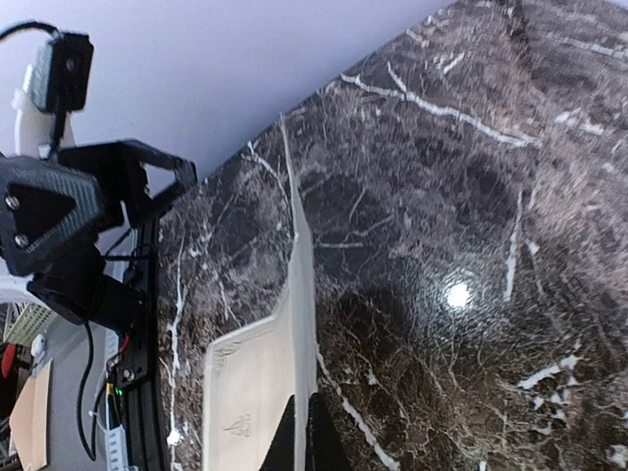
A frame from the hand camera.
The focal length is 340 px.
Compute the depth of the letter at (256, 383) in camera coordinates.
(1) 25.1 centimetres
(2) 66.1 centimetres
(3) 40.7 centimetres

(1) 25.1 centimetres

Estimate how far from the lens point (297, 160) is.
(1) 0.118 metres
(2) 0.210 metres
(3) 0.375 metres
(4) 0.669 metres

(3) 0.375 metres

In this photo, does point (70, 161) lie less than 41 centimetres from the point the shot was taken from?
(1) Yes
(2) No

(1) Yes

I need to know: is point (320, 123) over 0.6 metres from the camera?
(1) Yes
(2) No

(2) No

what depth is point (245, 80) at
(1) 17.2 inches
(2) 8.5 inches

(1) 17.2 inches

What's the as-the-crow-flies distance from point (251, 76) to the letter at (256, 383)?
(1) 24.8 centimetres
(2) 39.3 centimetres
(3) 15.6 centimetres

(2) 39.3 centimetres

